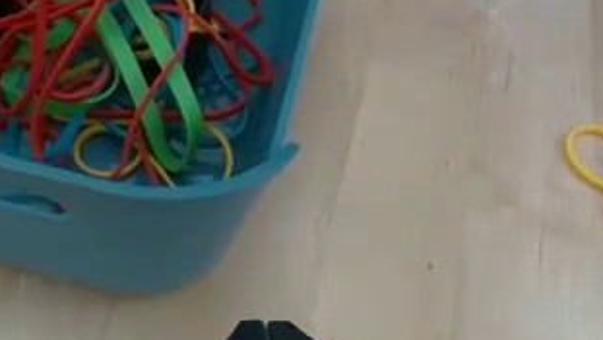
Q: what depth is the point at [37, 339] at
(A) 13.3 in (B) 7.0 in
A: B
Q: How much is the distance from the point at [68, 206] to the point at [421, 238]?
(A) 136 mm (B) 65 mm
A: A
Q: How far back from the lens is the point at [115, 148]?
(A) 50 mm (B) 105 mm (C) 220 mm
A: C
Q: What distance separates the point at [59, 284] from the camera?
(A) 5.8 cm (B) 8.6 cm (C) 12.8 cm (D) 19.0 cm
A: D
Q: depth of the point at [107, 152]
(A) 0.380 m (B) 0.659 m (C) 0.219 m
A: C
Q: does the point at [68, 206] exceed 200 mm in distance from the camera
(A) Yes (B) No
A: B
